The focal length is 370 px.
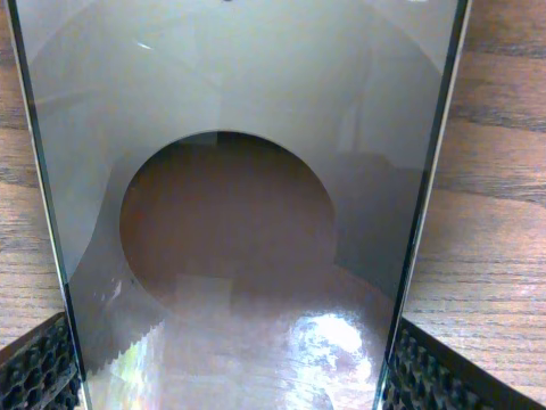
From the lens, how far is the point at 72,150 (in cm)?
7.3

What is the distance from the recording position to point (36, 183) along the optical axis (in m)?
0.081

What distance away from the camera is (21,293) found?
9.1 centimetres

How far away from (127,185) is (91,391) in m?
0.060

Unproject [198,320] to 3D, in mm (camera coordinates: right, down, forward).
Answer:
(-18, 28, 87)

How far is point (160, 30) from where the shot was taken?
0.065 meters

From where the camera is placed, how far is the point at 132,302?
0.085 meters

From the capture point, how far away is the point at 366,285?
3.41 inches

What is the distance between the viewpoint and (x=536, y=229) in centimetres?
8.9

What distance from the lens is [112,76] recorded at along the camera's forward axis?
0.221ft

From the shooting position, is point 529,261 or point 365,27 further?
point 529,261

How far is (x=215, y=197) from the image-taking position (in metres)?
0.077

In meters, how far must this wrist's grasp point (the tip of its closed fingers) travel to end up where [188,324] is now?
0.014

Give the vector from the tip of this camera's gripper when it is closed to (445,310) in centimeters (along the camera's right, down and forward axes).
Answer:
(5.3, -0.7, 0.2)

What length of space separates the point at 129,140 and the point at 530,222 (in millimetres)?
90

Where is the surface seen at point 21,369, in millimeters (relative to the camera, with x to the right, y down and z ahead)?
(-48, 31, 65)

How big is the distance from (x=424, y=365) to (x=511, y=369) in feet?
0.147

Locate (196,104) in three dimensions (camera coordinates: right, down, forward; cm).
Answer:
(-1.5, -1.9, 7.0)

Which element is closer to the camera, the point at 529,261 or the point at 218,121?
the point at 218,121

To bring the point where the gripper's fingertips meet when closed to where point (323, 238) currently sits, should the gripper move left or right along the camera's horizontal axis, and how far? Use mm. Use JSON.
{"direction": "right", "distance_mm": 20}

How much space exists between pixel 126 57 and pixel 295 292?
60mm

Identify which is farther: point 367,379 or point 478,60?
point 367,379
